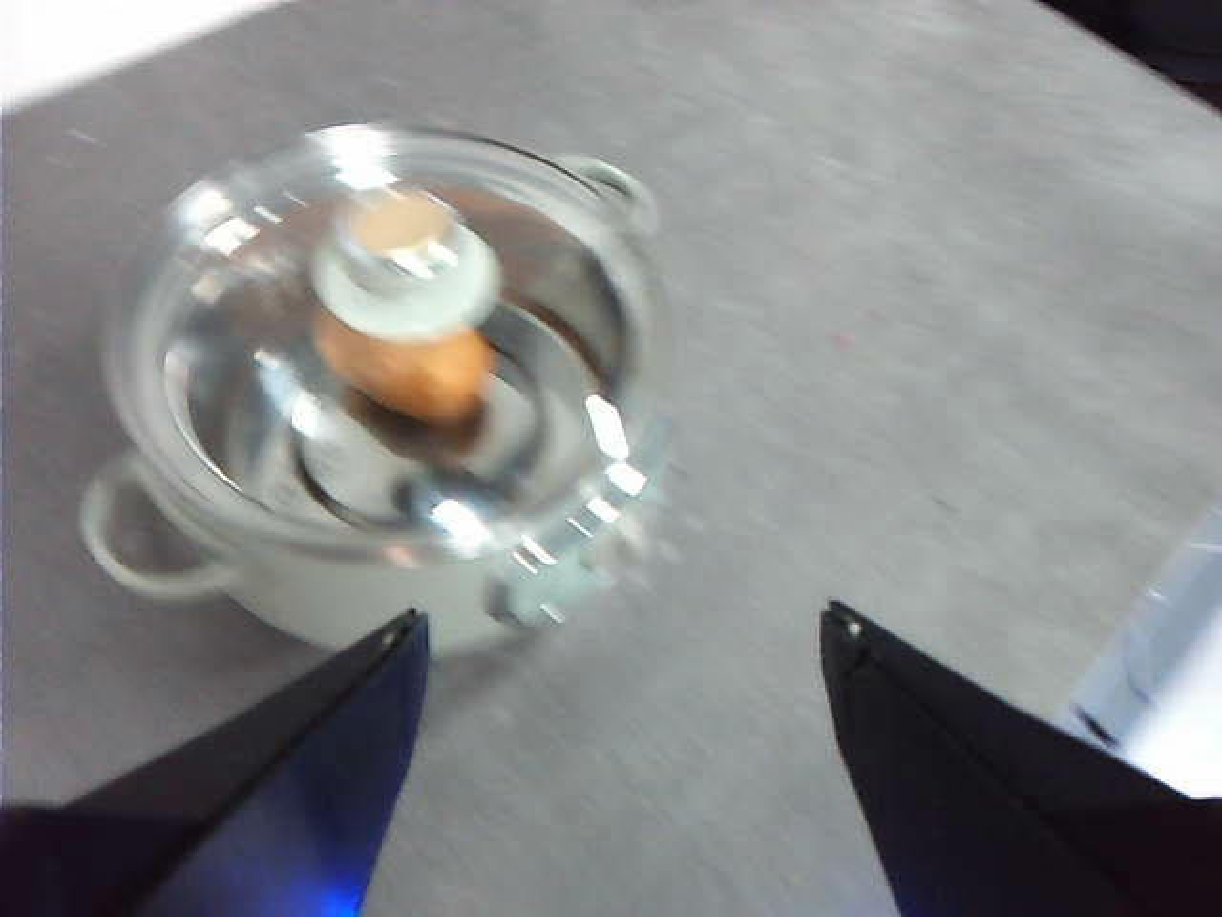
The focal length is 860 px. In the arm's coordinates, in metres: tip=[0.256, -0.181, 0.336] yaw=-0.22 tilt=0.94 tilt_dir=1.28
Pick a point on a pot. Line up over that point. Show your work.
Pot: pixel (365, 583)
Going straight down, the gripper lands at: (565, 904)
Error right in the image ≈ -0.090 m
Error up in the image ≈ 0.108 m
Image right, in the arm's axes = (cos(yaw), sin(yaw)) = (cos(-0.22), sin(-0.22)) = (0.976, -0.218)
Image up, in the arm's axes = (-sin(yaw), cos(yaw)) = (0.218, 0.976)
Move = error right · image right + error up · image up = -0.090 · (0.976, -0.218) + 0.108 · (0.218, 0.976) = (-0.064, 0.125) m
Goal = tip + move = (0.256, -0.181) + (-0.064, 0.125) = (0.192, -0.056) m
Length of the move = √((-0.064)² + 0.125²) = 0.140 m
Lined up before moving (within 0.02 m)? 0.140 ≥ 0.02, so no
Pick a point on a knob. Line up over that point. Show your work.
Knob: pixel (405, 268)
Going straight down, the gripper lands at: (565, 904)
Error right in the image ≈ -0.076 m
Error up in the image ≈ 0.206 m
Image right, in the arm's axes = (cos(yaw), sin(yaw)) = (cos(-0.22), sin(-0.22)) = (0.976, -0.218)
Image up, in the arm's axes = (-sin(yaw), cos(yaw)) = (0.218, 0.976)
Move = error right · image right + error up · image up = -0.076 · (0.976, -0.218) + 0.206 · (0.218, 0.976) = (-0.029, 0.218) m
Goal = tip + move = (0.256, -0.181) + (-0.029, 0.218) = (0.227, 0.037) m
Length of the move = √((-0.029)² + 0.218²) = 0.220 m
Lined up before moving (within 0.02 m)? 0.220 ≥ 0.02, so no
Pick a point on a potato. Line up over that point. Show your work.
Potato: pixel (403, 369)
Going straight down, the gripper lands at: (565, 904)
Error right in the image ≈ -0.089 m
Error up in the image ≈ 0.222 m
Image right, in the arm's axes = (cos(yaw), sin(yaw)) = (cos(-0.22), sin(-0.22)) = (0.976, -0.218)
Image up, in the arm's axes = (-sin(yaw), cos(yaw)) = (0.218, 0.976)
Move = error right · image right + error up · image up = -0.089 · (0.976, -0.218) + 0.222 · (0.218, 0.976) = (-0.038, 0.236) m
Goal = tip + move = (0.256, -0.181) + (-0.038, 0.236) = (0.218, 0.055) m
Length of the move = √((-0.038)² + 0.236²) = 0.239 m
Lined up before moving (within 0.02 m)? 0.239 ≥ 0.02, so no
